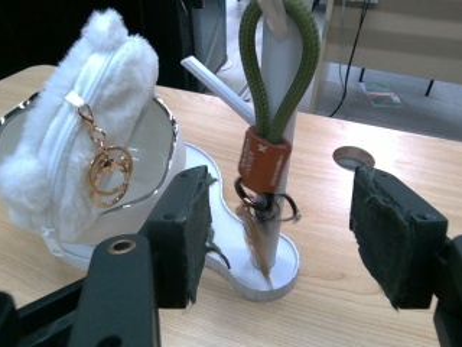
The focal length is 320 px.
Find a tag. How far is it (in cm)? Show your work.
Pixel: (264, 156)
Edge pixels: (241, 154), (281, 171)
Apparent span = √((281 - 241)² + (171 - 154)²) = 43 px
Actual span ≈ 2.4 cm
Depth = focal length × actual span / apparent span = 320 × 2.4 / 43 = 17.9 cm
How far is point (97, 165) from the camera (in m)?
0.174
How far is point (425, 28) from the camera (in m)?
1.242
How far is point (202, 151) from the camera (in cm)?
37.5
